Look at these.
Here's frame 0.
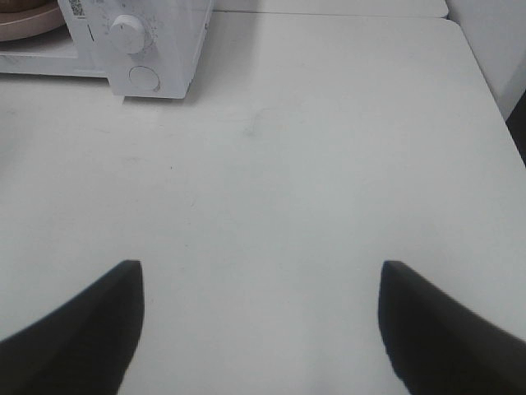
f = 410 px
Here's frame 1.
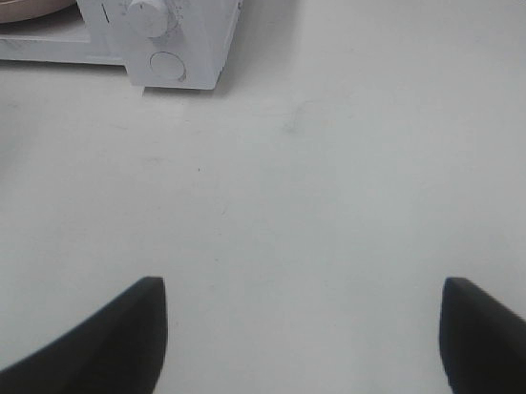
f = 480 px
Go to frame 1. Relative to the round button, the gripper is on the right.
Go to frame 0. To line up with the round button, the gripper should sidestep left.
